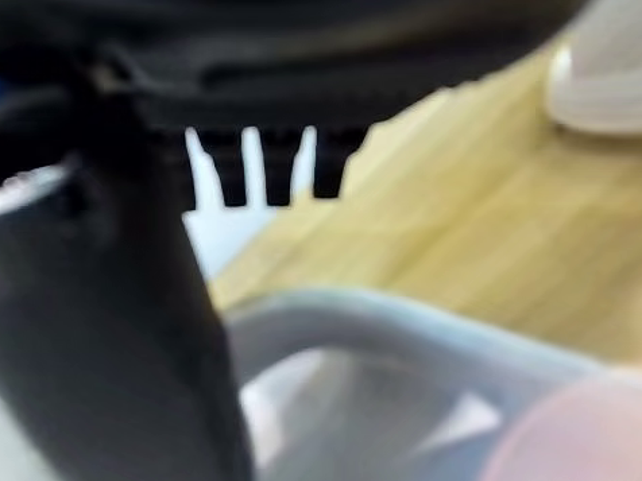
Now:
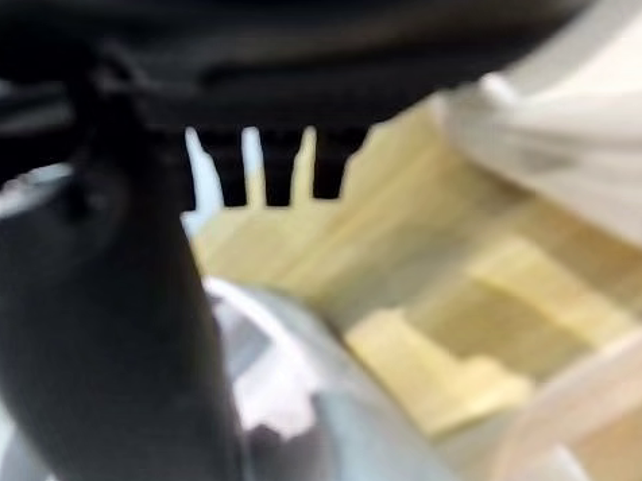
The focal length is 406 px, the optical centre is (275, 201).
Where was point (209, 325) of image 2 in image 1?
on the gripper
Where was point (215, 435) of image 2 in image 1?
on the gripper
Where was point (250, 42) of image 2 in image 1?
on the gripper
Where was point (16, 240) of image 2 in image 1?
on the gripper
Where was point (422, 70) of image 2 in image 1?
on the gripper
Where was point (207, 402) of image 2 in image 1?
on the gripper
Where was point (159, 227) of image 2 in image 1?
on the gripper
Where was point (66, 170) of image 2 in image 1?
on the gripper
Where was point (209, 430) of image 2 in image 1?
on the gripper
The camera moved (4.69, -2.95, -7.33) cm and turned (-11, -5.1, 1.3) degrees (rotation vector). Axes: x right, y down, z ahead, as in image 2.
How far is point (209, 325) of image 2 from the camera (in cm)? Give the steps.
In image 1: it moves with the camera, so can't triangulate
Estimated depth ~ 7.2 cm
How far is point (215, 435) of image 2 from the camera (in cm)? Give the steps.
In image 1: it moves with the camera, so can't triangulate
Estimated depth ~ 7.7 cm
